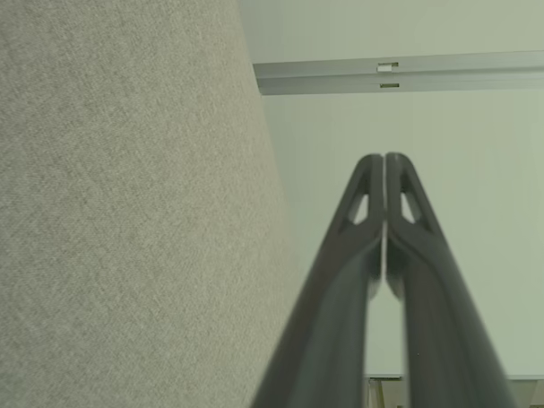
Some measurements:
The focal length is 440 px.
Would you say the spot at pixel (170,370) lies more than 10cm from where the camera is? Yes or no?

Yes.

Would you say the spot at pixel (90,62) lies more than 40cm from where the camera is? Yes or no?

No.

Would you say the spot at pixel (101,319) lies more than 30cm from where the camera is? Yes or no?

No.

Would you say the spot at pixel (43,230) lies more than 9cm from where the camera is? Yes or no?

Yes.

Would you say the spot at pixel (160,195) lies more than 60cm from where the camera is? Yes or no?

No.

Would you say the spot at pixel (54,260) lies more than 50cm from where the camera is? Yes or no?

No.

